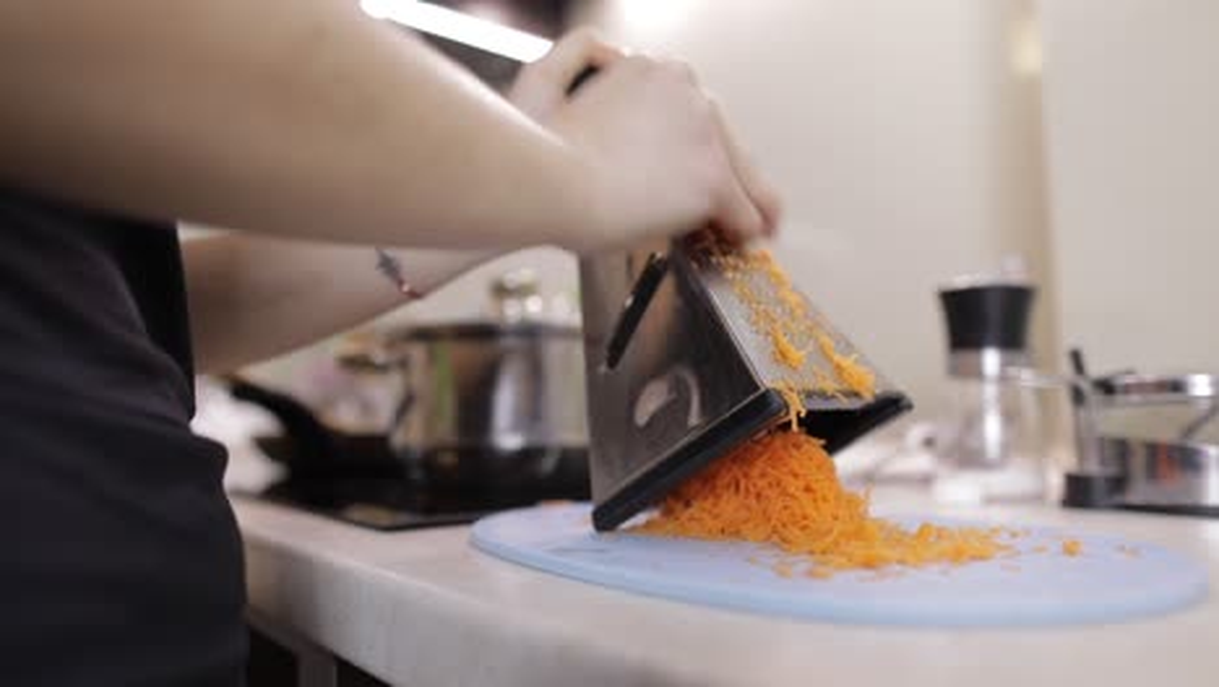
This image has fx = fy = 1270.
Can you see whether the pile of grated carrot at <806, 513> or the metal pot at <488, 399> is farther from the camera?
metal pot
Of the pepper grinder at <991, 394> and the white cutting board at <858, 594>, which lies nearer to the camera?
white cutting board
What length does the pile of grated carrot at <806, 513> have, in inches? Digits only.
7.2
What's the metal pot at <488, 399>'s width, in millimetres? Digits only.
229
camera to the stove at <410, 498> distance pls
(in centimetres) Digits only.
96.8
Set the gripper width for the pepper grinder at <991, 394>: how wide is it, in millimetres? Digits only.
65
